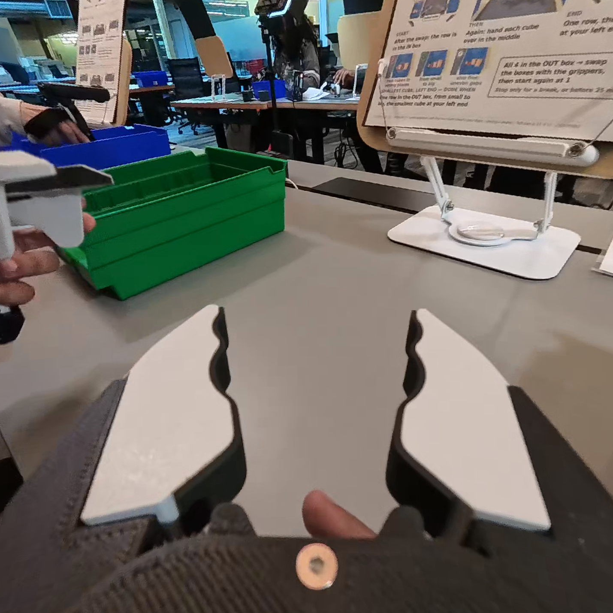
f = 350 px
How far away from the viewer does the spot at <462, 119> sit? About 374 mm
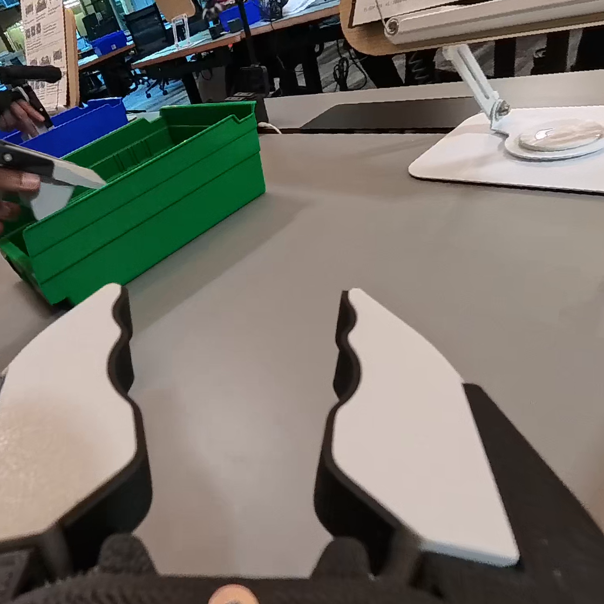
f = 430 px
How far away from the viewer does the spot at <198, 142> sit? About 434 mm
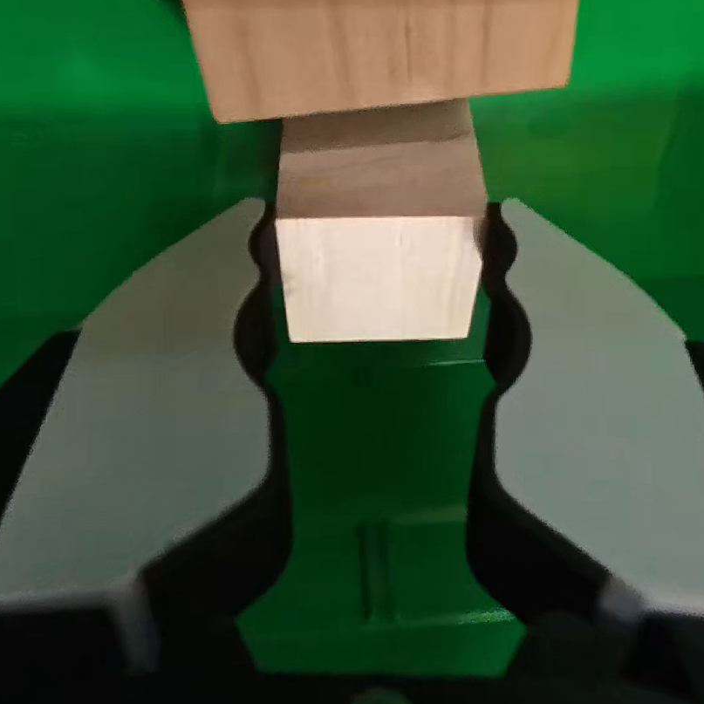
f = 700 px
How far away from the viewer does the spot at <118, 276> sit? About 190 mm
